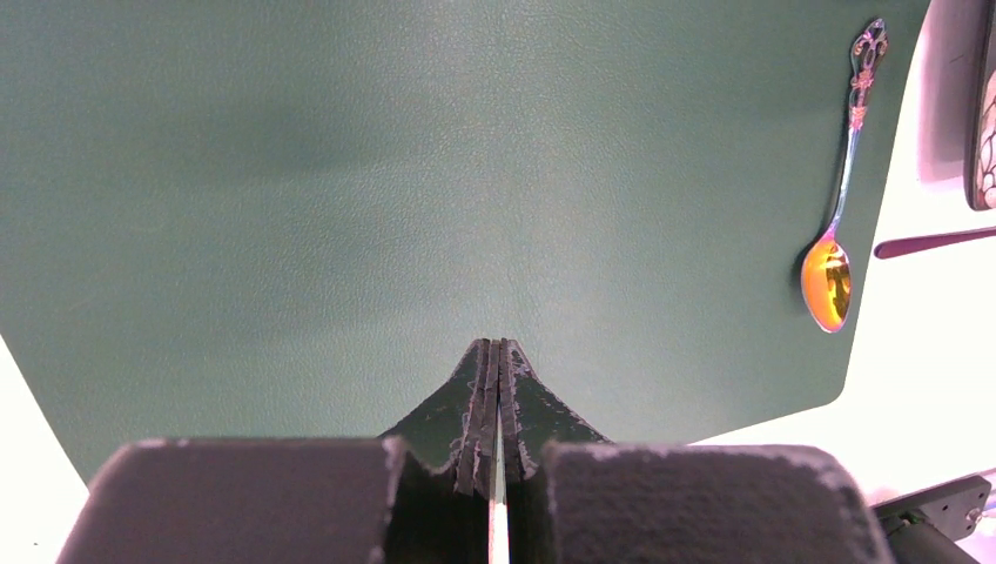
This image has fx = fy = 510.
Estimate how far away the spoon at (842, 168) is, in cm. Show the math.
Real size ~ 15.5 cm
Endpoints: (820, 326), (861, 33)
Size in the image = sqrt((861 - 820)**2 + (326 - 33)**2) = 296 px
Depth = focal length * real size / size in the image = 510 * 15.5 / 296 = 26.7 cm
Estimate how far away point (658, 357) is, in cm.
29.9
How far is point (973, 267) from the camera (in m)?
0.337
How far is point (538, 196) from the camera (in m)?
0.244
